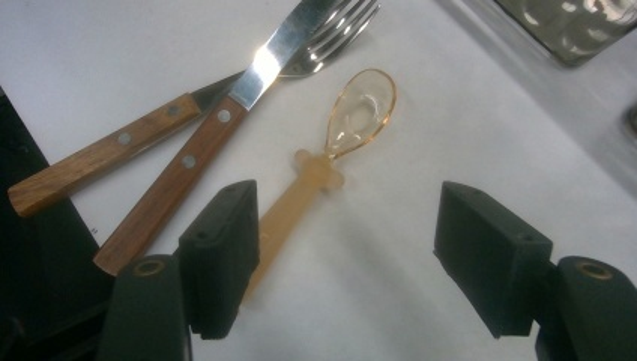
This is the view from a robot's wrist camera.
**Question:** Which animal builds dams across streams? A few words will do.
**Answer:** The beaver

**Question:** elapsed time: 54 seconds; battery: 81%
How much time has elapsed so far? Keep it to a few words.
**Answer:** 54 seconds

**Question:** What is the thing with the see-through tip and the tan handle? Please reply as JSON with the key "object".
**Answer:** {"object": "spoon"}

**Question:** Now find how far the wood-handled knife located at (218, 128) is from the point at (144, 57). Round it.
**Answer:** 7 centimetres.

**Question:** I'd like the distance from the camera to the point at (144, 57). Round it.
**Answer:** 18 centimetres.

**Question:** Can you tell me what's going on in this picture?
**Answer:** A dark two-fingered gripper is held over a white surface where a wooden-handled knife and fork lie crossed beside a small spoon with a clear bowl and a tan handle.

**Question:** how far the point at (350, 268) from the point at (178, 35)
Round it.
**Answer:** 16 centimetres.

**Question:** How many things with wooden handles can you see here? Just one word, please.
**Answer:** Two

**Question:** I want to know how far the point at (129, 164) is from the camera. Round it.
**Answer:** 16 centimetres.

